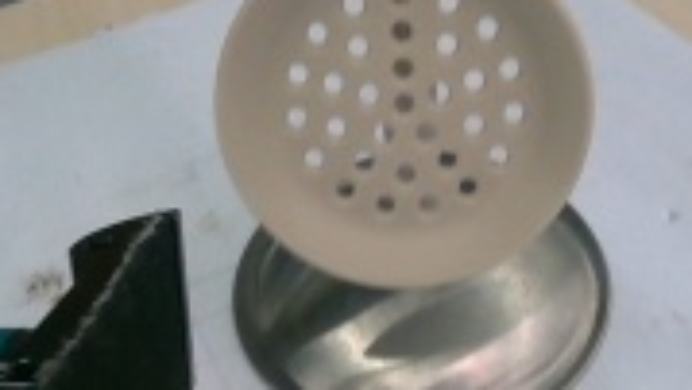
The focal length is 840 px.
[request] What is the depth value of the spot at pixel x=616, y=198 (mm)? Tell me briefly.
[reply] The depth of the spot at pixel x=616, y=198 is 356 mm.
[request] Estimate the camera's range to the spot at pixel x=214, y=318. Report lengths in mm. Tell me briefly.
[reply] The spot at pixel x=214, y=318 lies at roughly 329 mm from the camera.
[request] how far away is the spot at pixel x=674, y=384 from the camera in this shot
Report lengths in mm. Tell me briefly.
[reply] The spot at pixel x=674, y=384 is at a depth of 288 mm.
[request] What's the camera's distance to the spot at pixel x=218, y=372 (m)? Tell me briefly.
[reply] The spot at pixel x=218, y=372 sits 0.310 m from the camera.
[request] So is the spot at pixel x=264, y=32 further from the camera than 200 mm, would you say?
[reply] Yes.
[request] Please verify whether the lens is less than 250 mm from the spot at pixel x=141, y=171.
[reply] No.
